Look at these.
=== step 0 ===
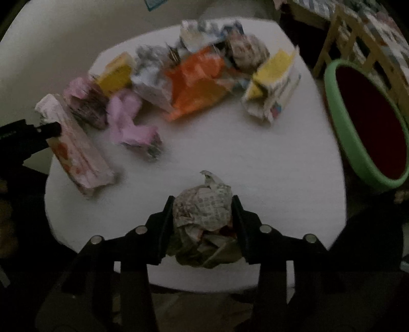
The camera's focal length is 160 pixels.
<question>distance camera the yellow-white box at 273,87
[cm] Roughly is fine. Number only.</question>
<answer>12</answer>
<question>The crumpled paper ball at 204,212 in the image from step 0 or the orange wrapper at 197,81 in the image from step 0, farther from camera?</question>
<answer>orange wrapper</answer>
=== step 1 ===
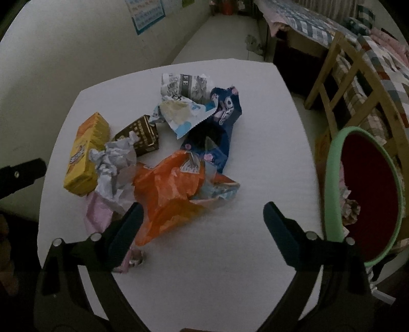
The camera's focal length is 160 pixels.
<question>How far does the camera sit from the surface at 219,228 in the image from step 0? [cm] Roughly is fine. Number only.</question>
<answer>8</answer>
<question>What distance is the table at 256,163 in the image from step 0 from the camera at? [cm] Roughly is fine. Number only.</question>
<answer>17</answer>
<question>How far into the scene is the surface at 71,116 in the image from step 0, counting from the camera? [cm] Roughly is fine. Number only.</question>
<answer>16</answer>
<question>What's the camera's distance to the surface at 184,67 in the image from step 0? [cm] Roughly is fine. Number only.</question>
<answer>17</answer>
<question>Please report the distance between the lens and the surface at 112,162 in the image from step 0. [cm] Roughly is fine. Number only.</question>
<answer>20</answer>
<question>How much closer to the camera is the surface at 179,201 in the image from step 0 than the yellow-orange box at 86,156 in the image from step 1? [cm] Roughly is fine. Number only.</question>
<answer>6</answer>
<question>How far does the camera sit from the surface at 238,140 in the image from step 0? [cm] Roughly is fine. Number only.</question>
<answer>18</answer>
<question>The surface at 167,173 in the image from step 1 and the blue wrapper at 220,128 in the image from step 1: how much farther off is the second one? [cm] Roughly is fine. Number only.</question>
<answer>4</answer>
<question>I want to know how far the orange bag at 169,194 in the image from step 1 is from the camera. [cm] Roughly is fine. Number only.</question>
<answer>14</answer>
